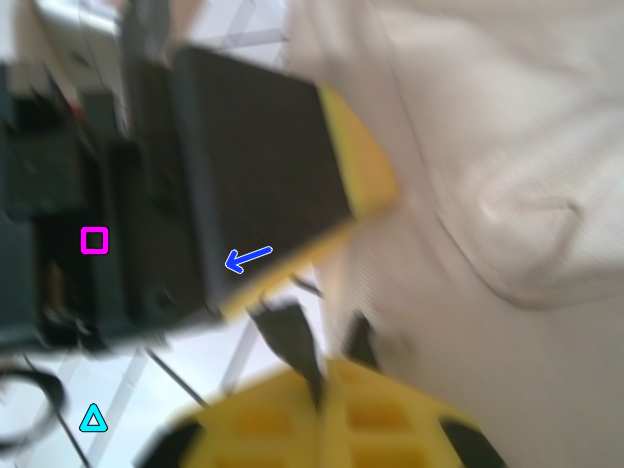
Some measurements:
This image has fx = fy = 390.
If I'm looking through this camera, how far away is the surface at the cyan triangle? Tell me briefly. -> Around 318 mm.
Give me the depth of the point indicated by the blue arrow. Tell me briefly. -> It's roughly 76 mm from the lens.
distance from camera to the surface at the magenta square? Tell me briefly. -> 77 mm.
